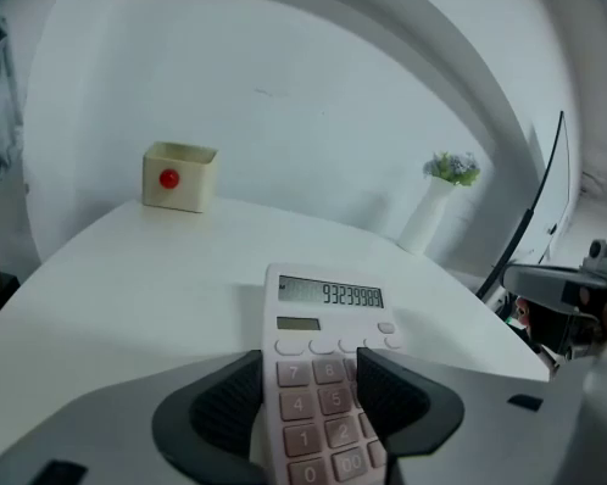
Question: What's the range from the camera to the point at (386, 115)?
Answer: 0.50 metres

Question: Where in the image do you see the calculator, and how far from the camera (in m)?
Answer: (312, 402), 0.09 metres

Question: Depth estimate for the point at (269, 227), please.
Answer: 0.35 metres

